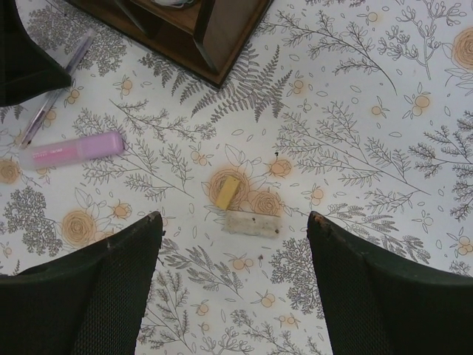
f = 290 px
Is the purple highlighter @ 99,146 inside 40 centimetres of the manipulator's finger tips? yes
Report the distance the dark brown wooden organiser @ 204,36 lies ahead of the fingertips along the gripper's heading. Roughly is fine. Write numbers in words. thirteen centimetres
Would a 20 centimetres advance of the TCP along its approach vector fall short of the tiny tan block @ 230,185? no
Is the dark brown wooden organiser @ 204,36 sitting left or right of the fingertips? left
